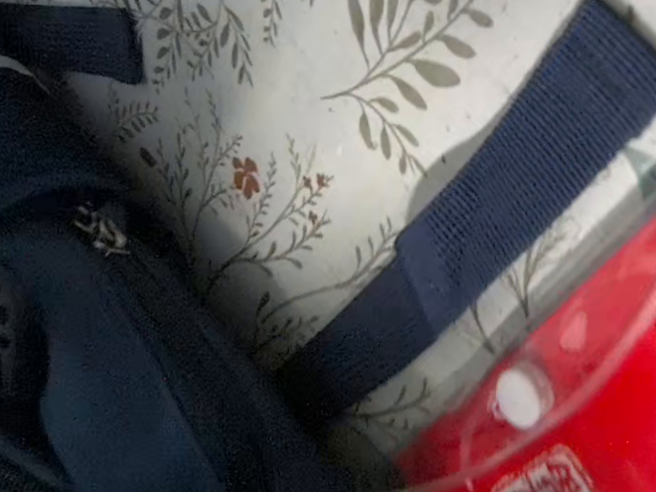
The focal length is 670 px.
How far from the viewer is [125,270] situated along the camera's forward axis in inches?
9.15

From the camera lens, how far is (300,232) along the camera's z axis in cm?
21.8

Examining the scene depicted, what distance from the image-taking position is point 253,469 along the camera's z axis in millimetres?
211

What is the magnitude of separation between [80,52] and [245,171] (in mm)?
100

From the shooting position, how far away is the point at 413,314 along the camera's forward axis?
186 mm

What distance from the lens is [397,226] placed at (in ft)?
0.601

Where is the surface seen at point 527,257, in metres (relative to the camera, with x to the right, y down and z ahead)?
(0.046, 0.003, 0.151)

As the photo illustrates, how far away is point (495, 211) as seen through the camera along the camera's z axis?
0.144 meters

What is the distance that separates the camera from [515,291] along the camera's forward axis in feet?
0.516

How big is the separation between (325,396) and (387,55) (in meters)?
0.113

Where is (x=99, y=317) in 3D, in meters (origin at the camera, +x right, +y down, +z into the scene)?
(-0.061, 0.017, 0.221)

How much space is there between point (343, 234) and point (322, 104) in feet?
0.117

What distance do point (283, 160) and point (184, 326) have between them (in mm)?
57

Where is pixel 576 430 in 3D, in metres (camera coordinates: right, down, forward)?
(0.054, 0.038, 0.143)

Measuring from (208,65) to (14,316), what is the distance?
0.087 meters

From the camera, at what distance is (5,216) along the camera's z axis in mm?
238

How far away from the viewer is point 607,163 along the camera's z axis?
0.404ft
